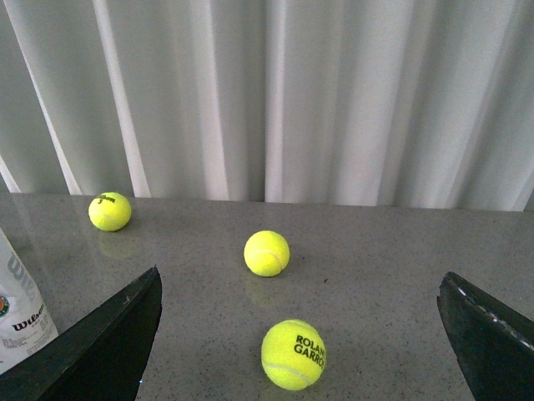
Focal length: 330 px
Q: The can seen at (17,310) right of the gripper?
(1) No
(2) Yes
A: 1
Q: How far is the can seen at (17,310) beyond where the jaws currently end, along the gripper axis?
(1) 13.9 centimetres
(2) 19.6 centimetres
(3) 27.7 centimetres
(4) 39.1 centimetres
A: 1
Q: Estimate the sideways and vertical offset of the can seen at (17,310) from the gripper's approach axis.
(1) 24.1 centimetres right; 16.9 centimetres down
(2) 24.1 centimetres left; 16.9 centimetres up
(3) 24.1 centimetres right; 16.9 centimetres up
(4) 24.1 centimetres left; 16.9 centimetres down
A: 4
